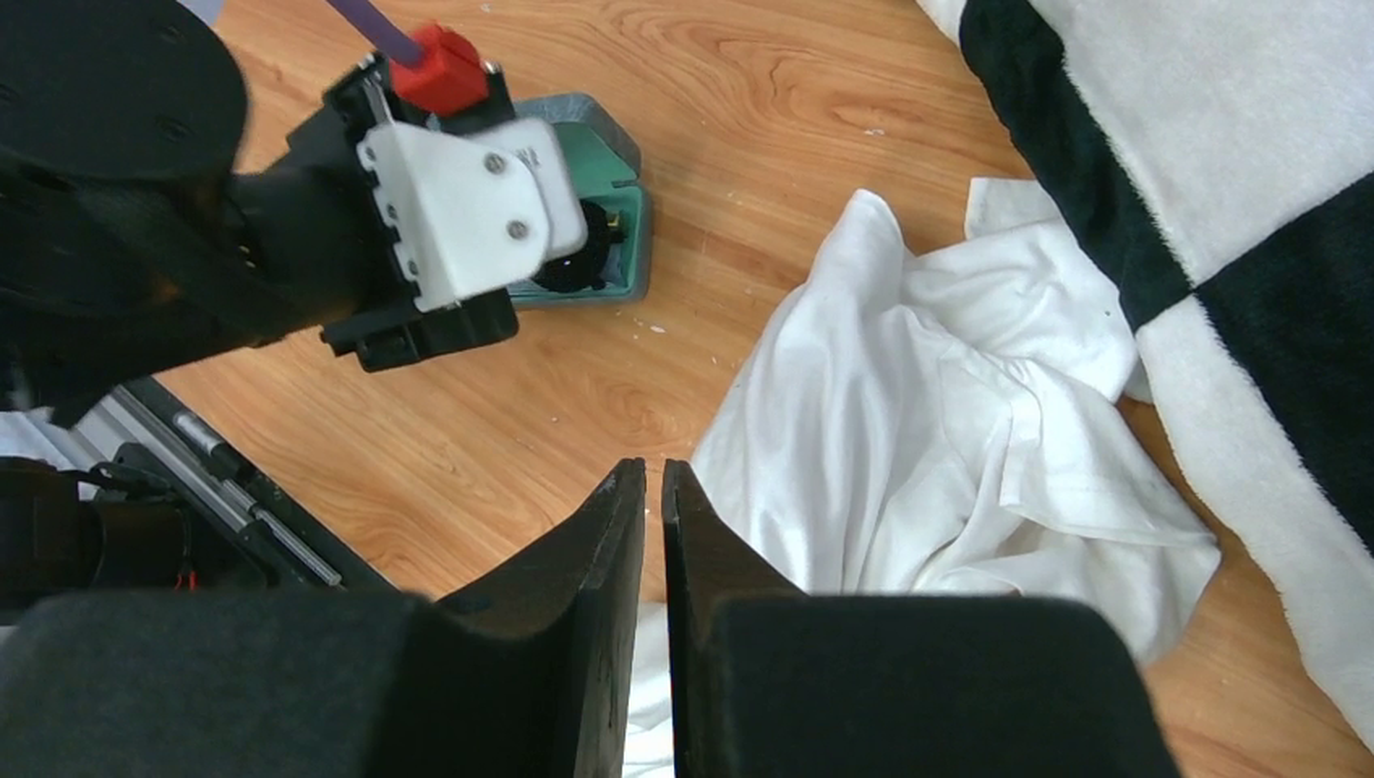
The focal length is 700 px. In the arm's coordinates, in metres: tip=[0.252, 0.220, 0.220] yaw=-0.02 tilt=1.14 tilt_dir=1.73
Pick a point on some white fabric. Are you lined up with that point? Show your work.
White fabric: pixel (1243, 465)
Spot straight below the gripper: (781, 508)
Error right in the image: about 0.143 m
Error up in the image: about 0.010 m
Image right, in the arm's axes = (cos(yaw), sin(yaw)) = (cos(-0.02), sin(-0.02)) = (1.000, -0.020)
Image up, in the arm's axes = (-sin(yaw), cos(yaw)) = (0.020, 1.000)
Move = error right * image right + error up * image up = 0.143 * (1.000, -0.020) + 0.010 * (0.020, 1.000) = (0.143, 0.007) m
New position = tip + move = (0.252, 0.220) + (0.143, 0.007) = (0.395, 0.227) m
Length of the move = sqrt(0.143^2 + 0.007^2) = 0.143 m
Lined up (within 0.02 m)? 0.143 >= 0.02, so no
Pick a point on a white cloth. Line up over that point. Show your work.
White cloth: pixel (922, 462)
Spot straight below the gripper: (781, 508)
Error right in the image: about 0.049 m
Error up in the image: about 0.019 m
Image right, in the arm's axes = (cos(yaw), sin(yaw)) = (cos(-0.02), sin(-0.02)) = (1.000, -0.020)
Image up, in the arm's axes = (-sin(yaw), cos(yaw)) = (0.020, 1.000)
Move = error right * image right + error up * image up = 0.049 * (1.000, -0.020) + 0.019 * (0.020, 1.000) = (0.049, 0.018) m
New position = tip + move = (0.252, 0.220) + (0.049, 0.018) = (0.301, 0.238) m
Length of the move = sqrt(0.049^2 + 0.018^2) = 0.052 m
Lined up before moving (within 0.02 m)? 0.052 >= 0.02, so no
